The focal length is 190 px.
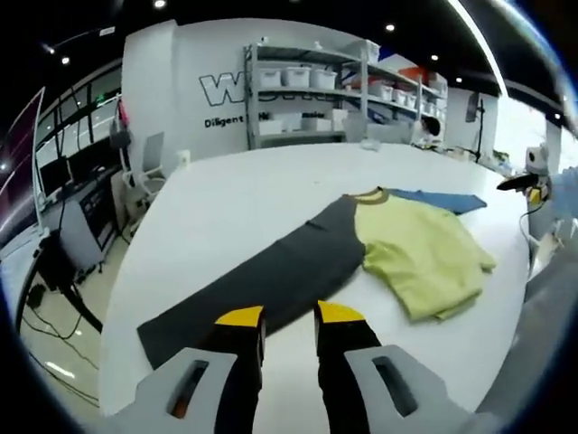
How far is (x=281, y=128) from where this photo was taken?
203.8 centimetres

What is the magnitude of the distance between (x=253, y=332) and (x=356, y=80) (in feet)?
11.310

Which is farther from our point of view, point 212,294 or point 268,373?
point 212,294

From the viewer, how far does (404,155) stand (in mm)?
955

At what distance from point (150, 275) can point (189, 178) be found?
19.13 inches

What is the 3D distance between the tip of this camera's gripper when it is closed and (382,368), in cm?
8.5

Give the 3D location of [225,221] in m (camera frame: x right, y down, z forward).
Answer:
(-0.133, 0.009, 0.364)

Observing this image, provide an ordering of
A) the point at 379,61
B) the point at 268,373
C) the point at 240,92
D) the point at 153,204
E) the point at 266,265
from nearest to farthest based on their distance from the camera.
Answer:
the point at 268,373 → the point at 266,265 → the point at 153,204 → the point at 240,92 → the point at 379,61

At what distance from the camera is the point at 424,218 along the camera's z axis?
1.141 feet

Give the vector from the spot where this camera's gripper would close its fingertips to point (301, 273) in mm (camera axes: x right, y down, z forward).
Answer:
(14, 24, 118)

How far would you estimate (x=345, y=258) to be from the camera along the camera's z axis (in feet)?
0.826

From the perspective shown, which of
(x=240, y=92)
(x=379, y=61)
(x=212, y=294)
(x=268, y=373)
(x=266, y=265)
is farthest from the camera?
(x=379, y=61)

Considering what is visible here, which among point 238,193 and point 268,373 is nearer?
point 268,373

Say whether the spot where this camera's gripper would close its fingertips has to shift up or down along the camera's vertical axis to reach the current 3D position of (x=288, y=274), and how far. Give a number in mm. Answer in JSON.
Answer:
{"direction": "down", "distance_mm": 24}

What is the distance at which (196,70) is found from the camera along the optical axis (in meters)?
1.709

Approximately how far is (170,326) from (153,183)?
78.02 inches

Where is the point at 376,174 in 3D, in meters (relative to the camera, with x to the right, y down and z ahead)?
(0.288, -0.146, 0.605)

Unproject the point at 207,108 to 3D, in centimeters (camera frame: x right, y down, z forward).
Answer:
(-111.7, -140.8, 205.0)

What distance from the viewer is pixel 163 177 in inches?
63.35

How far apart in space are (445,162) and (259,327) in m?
1.389

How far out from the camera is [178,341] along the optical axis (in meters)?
0.146

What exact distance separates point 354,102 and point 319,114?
2.272ft

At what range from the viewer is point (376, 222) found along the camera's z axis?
1.112 ft

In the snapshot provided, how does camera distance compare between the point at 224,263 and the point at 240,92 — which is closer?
the point at 224,263

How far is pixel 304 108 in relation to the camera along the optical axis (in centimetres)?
254.2

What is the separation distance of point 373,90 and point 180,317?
3391 millimetres

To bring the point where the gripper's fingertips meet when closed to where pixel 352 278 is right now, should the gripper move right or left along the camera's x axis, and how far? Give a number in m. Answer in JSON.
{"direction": "right", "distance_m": 0.082}
